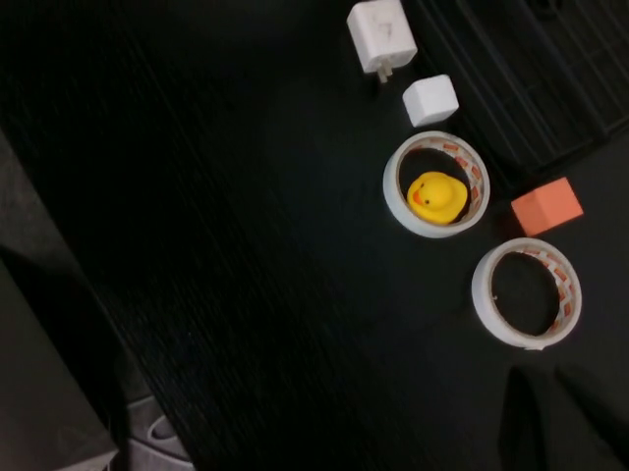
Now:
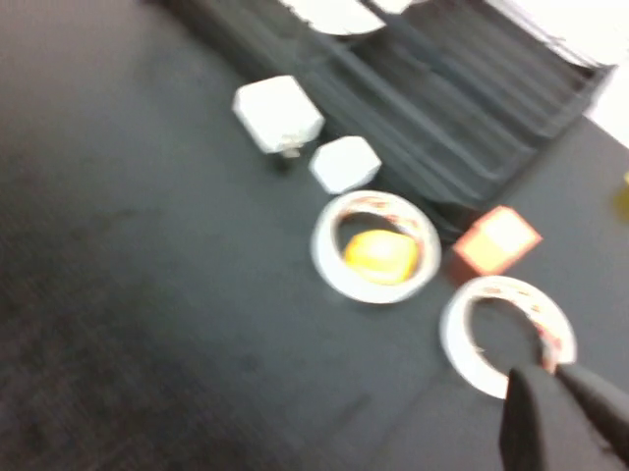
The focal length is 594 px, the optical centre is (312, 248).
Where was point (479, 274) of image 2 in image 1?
[521, 232]
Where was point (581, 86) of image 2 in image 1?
out of view
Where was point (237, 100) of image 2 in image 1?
[352, 14]
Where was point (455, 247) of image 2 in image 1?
[507, 203]
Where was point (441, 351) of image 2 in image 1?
[467, 291]
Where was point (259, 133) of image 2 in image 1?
[361, 56]
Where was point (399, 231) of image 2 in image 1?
[460, 176]
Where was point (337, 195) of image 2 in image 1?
[417, 130]
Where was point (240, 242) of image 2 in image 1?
[320, 157]
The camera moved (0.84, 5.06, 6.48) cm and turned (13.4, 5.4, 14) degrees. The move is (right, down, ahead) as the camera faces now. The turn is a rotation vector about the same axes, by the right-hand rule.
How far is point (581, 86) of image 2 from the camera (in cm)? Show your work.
Same point in image 1: out of view, so can't triangulate
Depth ≈ 63.0 cm
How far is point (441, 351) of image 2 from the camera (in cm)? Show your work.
Same point in image 1: (467, 291)
Lens distortion: small
With the camera's turn undone = (467, 291) rotated by (-13.4, -5.4, -14) degrees = (436, 398)
Parallax in y = 398 - 351 = 47 px
Pixels from centre = 398 - 248 = 150 px
Depth = (focal length · move down - pixels from centre · move ahead) / parallax = (594 · 5.06 - 150 · 6.48) / 47 = (3005.64 - 972) / 47 = 2033.64 / 47 = 43.3 cm
